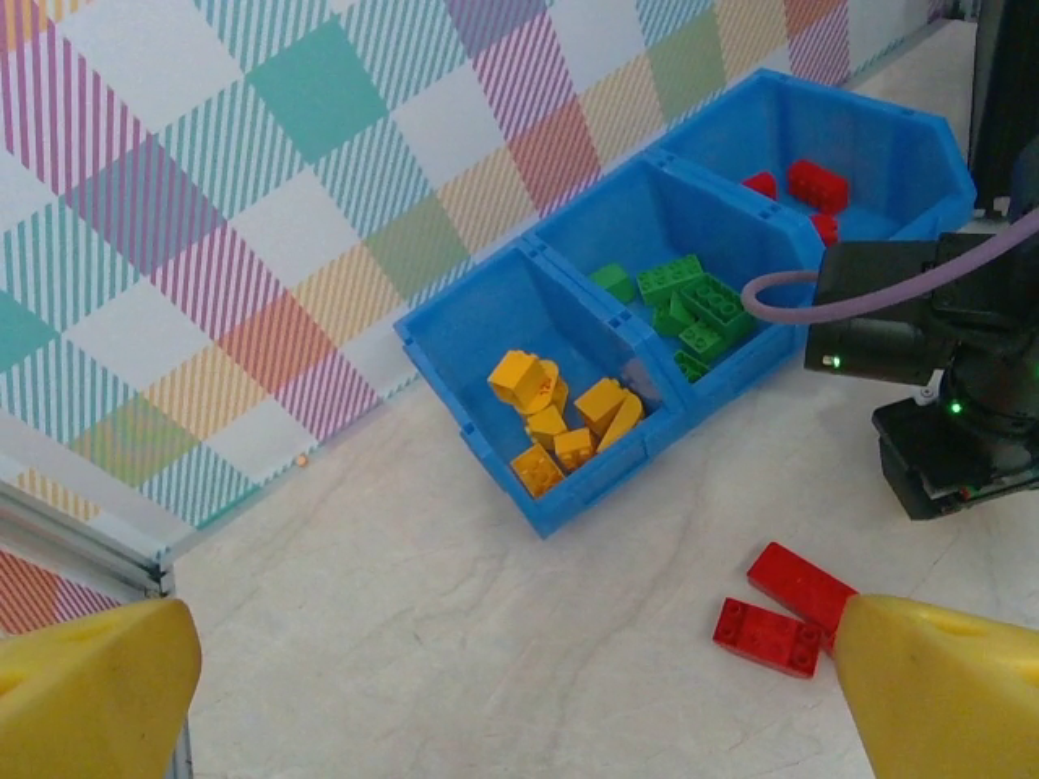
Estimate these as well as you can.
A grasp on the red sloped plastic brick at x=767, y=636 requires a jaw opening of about 3 centimetres.
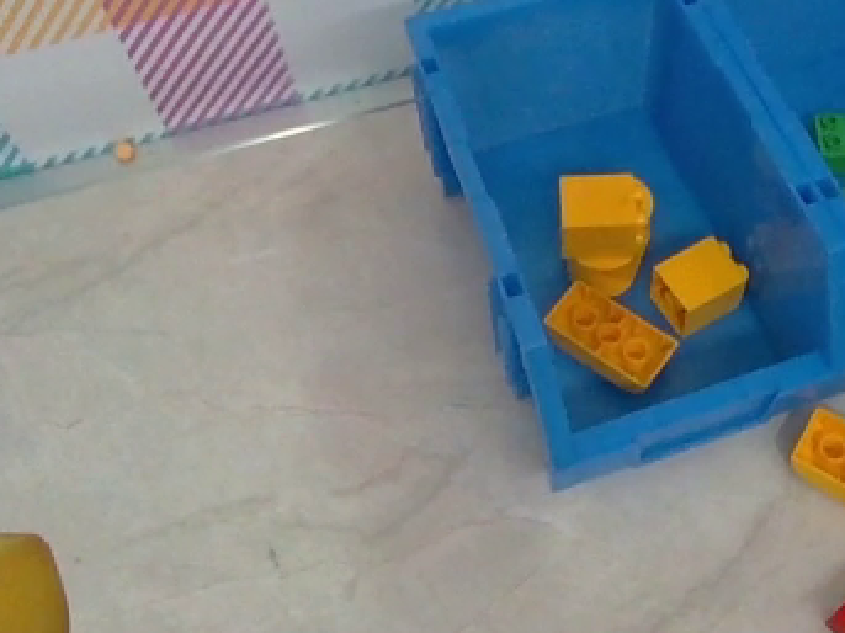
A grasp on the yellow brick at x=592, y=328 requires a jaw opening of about 4 centimetres.
